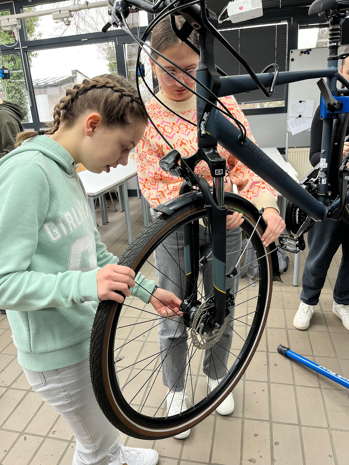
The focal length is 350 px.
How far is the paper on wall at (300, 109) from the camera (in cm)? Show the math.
Edges: (289, 108), (313, 108)
Real span ≈ 25.6 cm
Span in pixels = 313 - 289 = 24 px
Distance from the camera = focal length * real span / span in pixels = 350 * 25.6 / 24 = 373.3 cm
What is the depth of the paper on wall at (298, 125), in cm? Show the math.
Edges: (288, 127), (312, 118)
Real span ≈ 27.1 cm
Span in pixels = sqrt((312 - 288)^2 + (127 - 118)^2) = 26 px
Distance from the camera = focal length * real span / span in pixels = 350 * 27.1 / 26 = 364.8 cm
